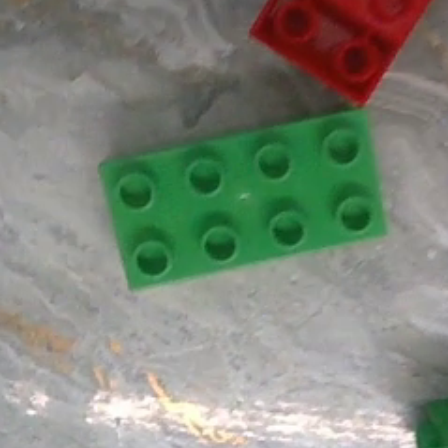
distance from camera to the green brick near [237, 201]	7 inches.
